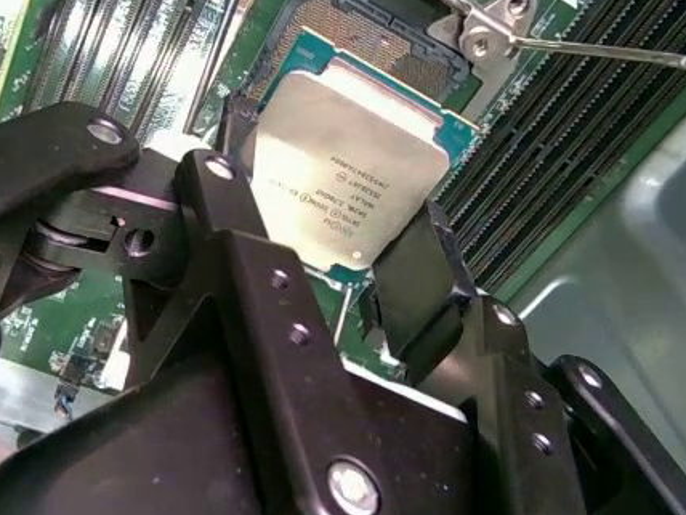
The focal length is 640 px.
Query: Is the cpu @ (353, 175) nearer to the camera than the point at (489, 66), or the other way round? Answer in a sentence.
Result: Depth-wise, of the point at (489, 66) and the cpu @ (353, 175), the nearer is the cpu @ (353, 175).
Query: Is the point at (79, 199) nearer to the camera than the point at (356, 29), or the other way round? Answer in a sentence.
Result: Depth-wise, of the point at (356, 29) and the point at (79, 199), the nearer is the point at (79, 199).
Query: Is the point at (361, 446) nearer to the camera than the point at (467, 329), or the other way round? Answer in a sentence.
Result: Depth-wise, of the point at (467, 329) and the point at (361, 446), the nearer is the point at (361, 446).
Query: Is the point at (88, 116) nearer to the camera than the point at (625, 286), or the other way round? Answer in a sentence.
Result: Depth-wise, of the point at (625, 286) and the point at (88, 116), the nearer is the point at (88, 116).
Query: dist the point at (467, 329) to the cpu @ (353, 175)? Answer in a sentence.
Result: The distance of the point at (467, 329) from the cpu @ (353, 175) is about 4.5 cm.
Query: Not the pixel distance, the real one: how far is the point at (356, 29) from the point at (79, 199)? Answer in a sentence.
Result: The point at (79, 199) lies at a distance from the point at (356, 29) of about 9.6 cm.
